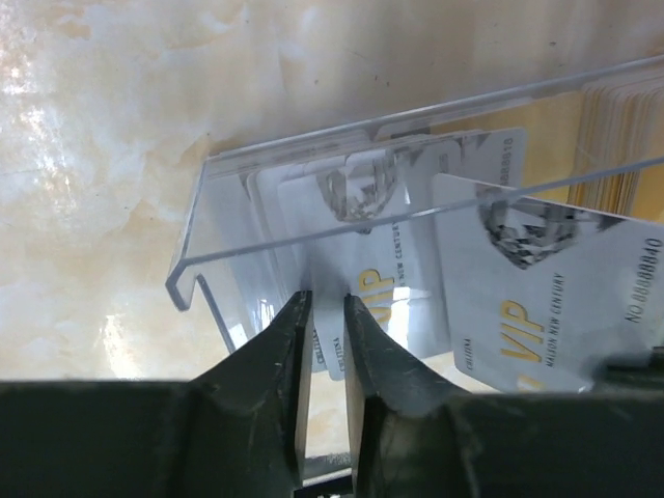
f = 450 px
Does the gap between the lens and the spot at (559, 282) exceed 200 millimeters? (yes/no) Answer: no
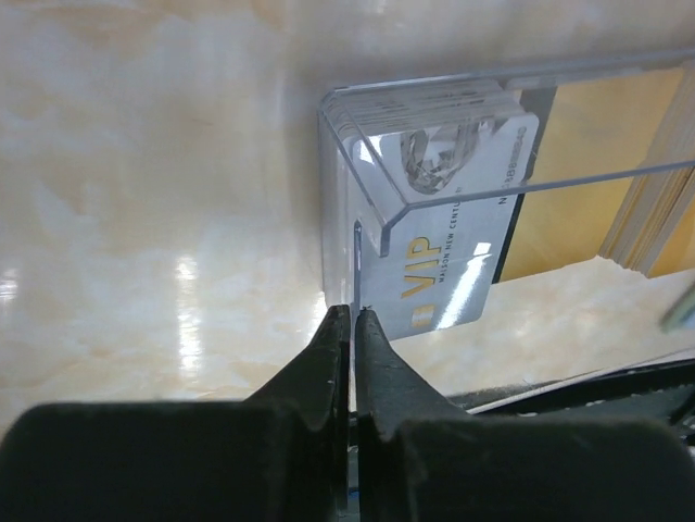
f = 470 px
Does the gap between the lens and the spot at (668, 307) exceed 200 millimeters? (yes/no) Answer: yes
